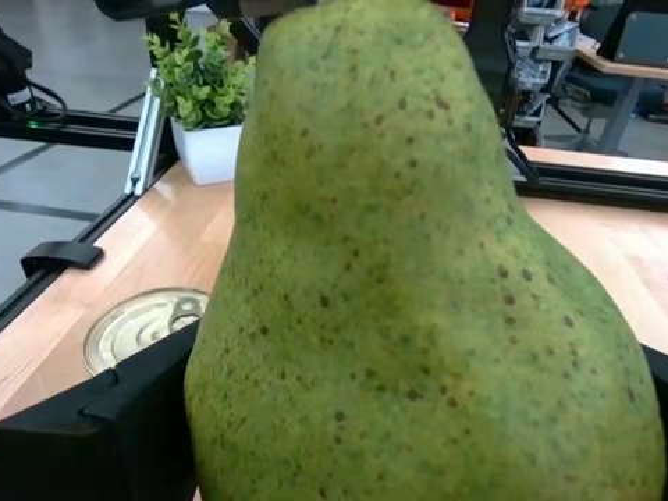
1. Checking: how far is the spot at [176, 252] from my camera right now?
The distance between the lens and the spot at [176, 252] is 41.3cm.
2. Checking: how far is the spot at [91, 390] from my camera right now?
The distance between the lens and the spot at [91, 390] is 6.8cm.
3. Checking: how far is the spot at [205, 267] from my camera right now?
The distance between the lens and the spot at [205, 267] is 39.5cm.
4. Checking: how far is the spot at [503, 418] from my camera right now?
The distance between the lens and the spot at [503, 418] is 5.5cm.
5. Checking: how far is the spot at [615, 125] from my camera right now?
The distance between the lens and the spot at [615, 125] is 215.2cm.
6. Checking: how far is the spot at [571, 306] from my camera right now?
The distance between the lens and the spot at [571, 306] is 6.2cm.
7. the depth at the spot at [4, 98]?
Measured from the camera, the spot at [4, 98] is 59.0cm away.
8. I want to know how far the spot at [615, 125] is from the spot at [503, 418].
Between the spot at [615, 125] and the spot at [503, 418], the distance is 256.7cm.
